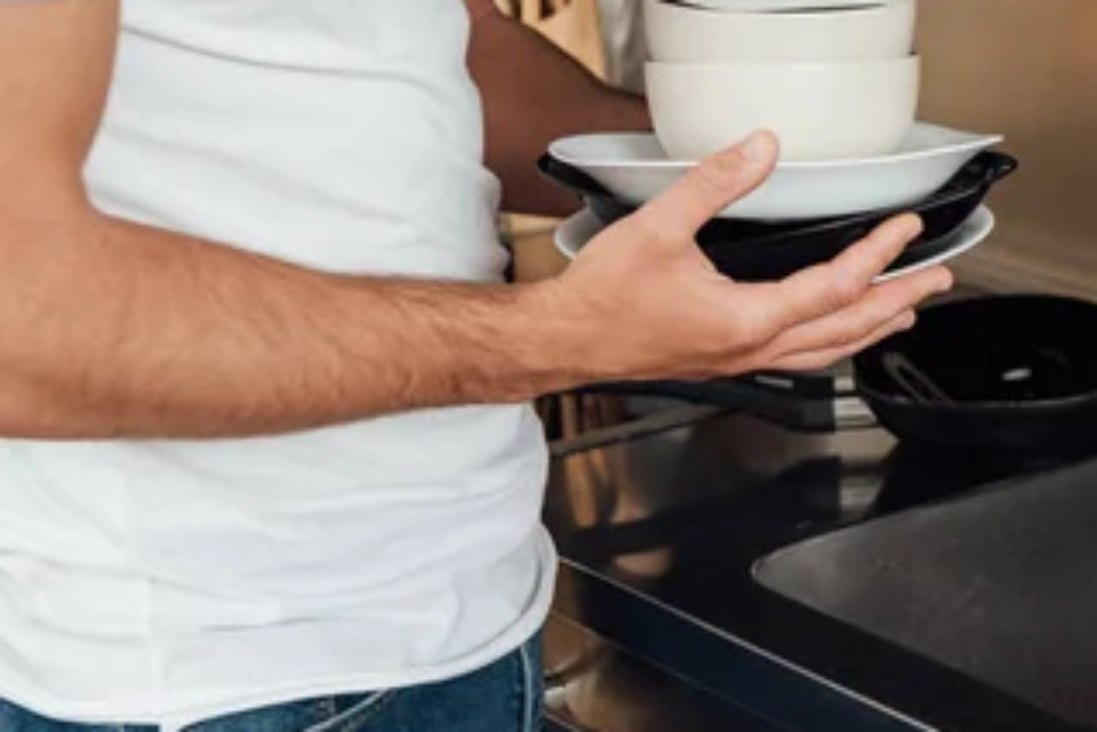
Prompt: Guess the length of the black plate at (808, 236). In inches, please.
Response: roughly 8.3 in

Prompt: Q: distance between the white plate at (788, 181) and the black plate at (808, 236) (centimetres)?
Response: roughly 2.7 cm

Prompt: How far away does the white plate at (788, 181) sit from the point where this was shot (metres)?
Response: roughly 2.332 m

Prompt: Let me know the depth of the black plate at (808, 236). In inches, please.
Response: roughly 91.6 in

